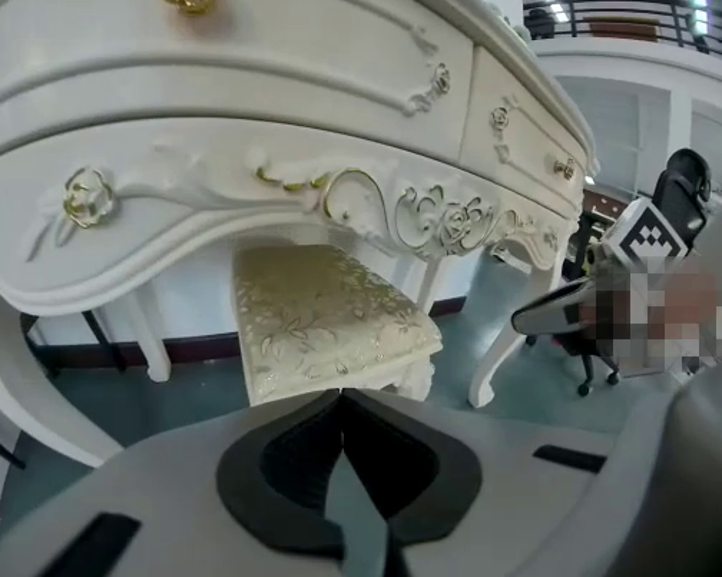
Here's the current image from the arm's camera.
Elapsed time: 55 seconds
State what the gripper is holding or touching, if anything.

Nothing visible

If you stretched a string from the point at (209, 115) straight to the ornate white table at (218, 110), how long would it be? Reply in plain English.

They're about 0.005 m apart.

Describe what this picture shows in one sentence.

A gripper with closed black fingers faces an ornate white desk with gold-accented carvings and a gold floral cushioned stool beneath it, with a black office chair off to the right.

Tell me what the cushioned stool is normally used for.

It is normally used for sitting on.

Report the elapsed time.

55 seconds

